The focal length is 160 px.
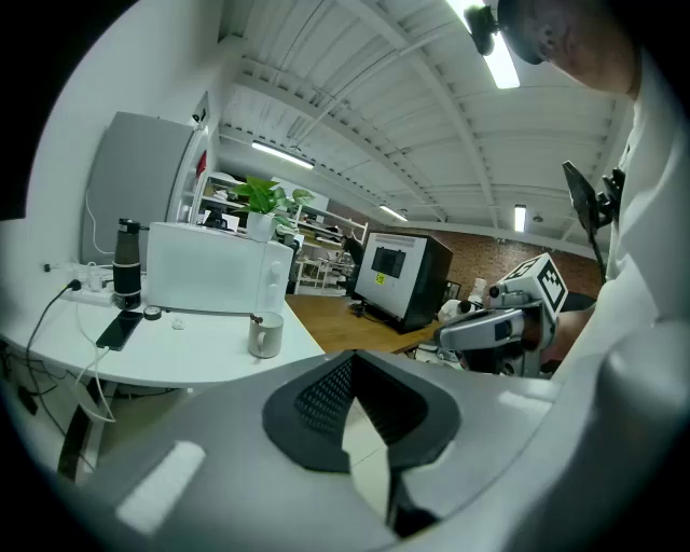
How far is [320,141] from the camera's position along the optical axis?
2.43 meters

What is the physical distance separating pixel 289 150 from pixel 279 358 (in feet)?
12.48

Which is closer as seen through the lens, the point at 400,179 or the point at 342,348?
the point at 342,348

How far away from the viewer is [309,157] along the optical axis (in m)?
3.09

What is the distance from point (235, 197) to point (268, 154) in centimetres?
129.0

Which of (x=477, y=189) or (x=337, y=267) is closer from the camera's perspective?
(x=477, y=189)

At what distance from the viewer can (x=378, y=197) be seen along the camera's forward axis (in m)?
4.34

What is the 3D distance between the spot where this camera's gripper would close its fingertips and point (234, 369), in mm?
341

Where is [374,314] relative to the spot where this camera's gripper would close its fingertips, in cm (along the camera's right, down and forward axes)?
(14.6, 18.2, 82.1)

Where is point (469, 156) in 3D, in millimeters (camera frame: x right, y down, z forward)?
(1710, -1660, 1684)

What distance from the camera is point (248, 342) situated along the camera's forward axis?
1.248 feet

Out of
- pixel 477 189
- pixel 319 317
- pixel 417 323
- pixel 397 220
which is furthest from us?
pixel 397 220

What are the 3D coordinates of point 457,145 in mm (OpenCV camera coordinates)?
(1449, -1717, 1577)

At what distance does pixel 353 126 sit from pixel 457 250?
370.2cm

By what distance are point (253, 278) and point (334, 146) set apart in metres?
3.07

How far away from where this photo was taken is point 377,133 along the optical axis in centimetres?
191.6

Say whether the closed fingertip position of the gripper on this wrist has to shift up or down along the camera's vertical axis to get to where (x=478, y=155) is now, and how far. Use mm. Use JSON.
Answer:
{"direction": "up", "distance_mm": 1552}

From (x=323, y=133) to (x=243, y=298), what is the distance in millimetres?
2924

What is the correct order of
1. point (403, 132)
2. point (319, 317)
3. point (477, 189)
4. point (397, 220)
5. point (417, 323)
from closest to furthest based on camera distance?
point (319, 317) < point (417, 323) < point (403, 132) < point (477, 189) < point (397, 220)

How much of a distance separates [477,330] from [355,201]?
15.968ft

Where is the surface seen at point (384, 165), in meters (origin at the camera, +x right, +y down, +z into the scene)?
(0.621, -1.882, 2.481)

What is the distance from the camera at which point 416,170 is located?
8.466 ft

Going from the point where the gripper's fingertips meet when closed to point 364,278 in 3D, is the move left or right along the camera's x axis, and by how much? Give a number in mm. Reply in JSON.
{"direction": "right", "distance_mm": 92}

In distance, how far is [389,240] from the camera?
2.791ft

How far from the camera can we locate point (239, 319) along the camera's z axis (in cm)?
46.1

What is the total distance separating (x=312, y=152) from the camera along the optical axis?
2.84 meters
